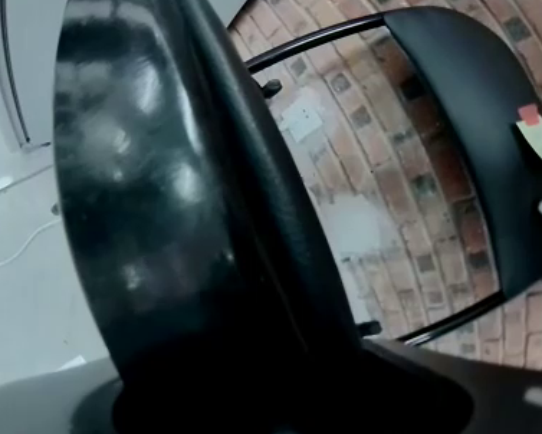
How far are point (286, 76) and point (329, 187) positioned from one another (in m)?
0.29

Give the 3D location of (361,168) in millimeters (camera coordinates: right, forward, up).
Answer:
(195, 446, 106)

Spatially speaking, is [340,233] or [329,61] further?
[340,233]

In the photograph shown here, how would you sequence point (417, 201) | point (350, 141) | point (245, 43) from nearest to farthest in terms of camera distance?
point (417, 201), point (350, 141), point (245, 43)

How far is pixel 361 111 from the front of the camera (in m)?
0.41

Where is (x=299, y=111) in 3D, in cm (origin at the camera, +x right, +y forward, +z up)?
(6.8, 49.1, 25.3)

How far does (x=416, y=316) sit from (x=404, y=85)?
1.731ft

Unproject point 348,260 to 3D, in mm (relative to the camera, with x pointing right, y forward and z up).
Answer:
(203, 539, -113)

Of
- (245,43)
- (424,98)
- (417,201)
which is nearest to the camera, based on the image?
(424,98)

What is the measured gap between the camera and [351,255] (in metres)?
0.53

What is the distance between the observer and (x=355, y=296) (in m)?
0.56

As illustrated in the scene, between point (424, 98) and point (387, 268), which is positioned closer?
point (424, 98)

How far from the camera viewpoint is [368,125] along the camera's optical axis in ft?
1.34

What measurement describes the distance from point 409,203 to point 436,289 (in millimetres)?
215

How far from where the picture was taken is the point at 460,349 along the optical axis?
1.264 ft

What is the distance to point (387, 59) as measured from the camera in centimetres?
33.7

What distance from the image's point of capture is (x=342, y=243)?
535 mm

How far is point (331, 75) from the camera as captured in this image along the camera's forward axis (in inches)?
16.39

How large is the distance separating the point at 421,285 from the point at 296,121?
489 millimetres

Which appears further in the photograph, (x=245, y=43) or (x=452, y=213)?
(x=245, y=43)

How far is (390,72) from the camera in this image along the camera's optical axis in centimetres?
34.3

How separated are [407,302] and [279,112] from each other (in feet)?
1.89

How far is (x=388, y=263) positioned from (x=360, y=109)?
1.150 ft
